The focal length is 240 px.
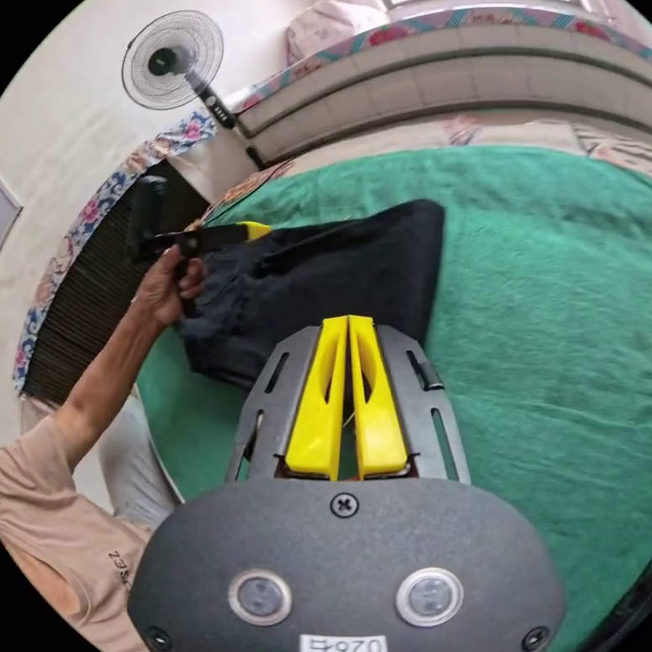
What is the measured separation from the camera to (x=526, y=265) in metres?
0.24

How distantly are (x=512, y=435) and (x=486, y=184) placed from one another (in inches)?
16.12

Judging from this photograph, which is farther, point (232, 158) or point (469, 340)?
point (232, 158)

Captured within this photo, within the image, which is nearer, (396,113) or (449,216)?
(449,216)

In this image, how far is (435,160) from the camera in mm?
419

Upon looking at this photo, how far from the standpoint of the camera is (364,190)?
1.641ft

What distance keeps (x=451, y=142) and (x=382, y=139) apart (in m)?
0.28

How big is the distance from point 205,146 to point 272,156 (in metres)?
0.51

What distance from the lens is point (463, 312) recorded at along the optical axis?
0.857 ft

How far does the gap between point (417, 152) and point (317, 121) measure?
3.785 feet

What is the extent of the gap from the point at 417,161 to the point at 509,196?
0.809ft

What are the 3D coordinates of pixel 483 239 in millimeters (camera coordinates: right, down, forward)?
(228, -130, 289)

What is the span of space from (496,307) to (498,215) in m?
0.18

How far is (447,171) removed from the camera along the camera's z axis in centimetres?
38.7

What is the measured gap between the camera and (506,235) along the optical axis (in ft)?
0.89

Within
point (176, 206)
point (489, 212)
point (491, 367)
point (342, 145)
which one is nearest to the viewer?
point (491, 367)

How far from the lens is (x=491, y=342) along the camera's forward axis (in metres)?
0.23

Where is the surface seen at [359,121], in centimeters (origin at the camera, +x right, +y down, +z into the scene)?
(16.4, -120.6, 111.1)

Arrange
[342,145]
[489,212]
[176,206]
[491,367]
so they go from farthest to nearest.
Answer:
[176,206]
[342,145]
[489,212]
[491,367]

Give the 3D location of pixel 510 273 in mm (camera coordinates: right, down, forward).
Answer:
(235, -69, 245)

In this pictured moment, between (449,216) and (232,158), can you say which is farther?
(232,158)

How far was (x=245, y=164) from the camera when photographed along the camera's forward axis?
4.936ft

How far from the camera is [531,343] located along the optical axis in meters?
0.20
